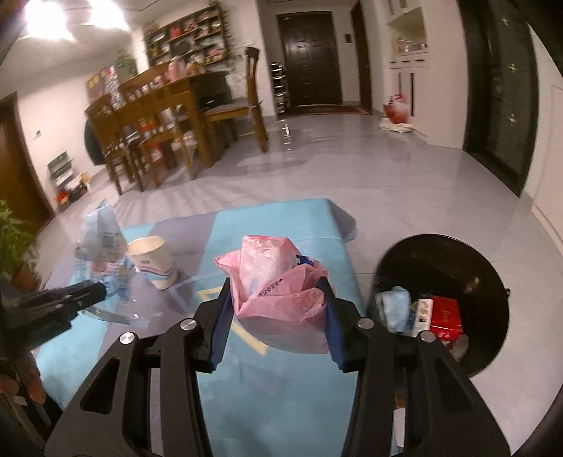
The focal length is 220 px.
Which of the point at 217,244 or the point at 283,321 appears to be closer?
the point at 283,321

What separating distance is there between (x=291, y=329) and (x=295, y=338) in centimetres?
1.1

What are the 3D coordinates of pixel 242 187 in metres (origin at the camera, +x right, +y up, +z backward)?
(-0.221, 0.253, -1.271)

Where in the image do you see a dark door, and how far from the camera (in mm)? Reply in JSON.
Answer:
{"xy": [310, 59], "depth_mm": 3216}

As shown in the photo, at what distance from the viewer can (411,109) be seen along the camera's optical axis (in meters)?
1.745

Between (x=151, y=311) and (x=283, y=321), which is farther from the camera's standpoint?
(x=151, y=311)

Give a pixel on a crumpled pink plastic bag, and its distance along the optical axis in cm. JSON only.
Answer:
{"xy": [277, 281], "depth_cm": 10.2}

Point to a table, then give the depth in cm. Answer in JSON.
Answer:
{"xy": [183, 95], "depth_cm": 125.6}

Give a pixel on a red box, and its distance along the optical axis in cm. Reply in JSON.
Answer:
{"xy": [447, 316], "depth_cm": 24.2}

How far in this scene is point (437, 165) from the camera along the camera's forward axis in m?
1.240

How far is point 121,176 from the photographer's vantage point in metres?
2.094

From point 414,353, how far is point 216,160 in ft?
6.252

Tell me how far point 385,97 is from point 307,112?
1278 millimetres

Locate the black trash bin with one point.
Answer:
(468, 253)

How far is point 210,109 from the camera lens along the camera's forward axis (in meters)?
1.640

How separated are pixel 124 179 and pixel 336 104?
3875 millimetres

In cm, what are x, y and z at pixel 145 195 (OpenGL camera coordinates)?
(-106.9, 26.7, -148.3)

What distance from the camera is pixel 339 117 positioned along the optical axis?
2.599m

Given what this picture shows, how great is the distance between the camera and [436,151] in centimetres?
144.4

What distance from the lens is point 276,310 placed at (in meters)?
0.092

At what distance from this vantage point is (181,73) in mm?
1335

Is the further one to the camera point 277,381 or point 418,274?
point 418,274
